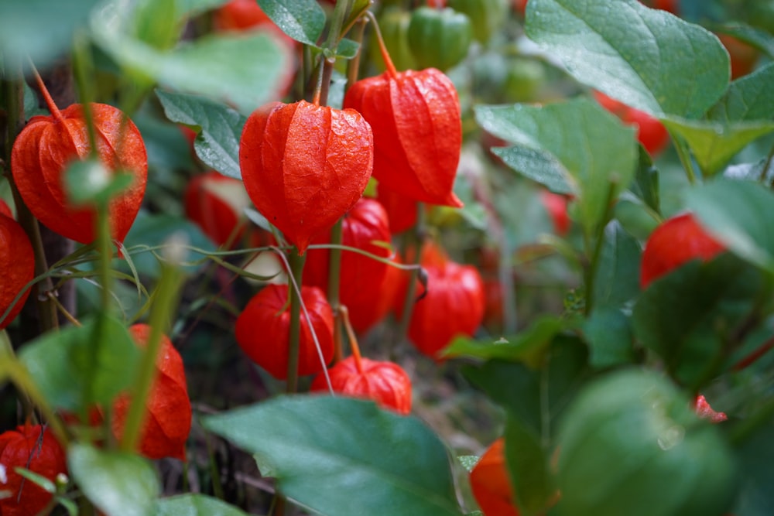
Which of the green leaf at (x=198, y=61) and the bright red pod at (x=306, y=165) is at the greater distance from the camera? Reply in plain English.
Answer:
The bright red pod is more distant.
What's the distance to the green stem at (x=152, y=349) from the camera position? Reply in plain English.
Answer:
The depth is 31.2 cm.
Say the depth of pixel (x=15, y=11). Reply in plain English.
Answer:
I'd estimate 27.9 cm.
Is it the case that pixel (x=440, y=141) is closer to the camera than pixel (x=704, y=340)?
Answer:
Nope
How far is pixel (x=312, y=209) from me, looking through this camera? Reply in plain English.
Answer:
About 42.6 cm.
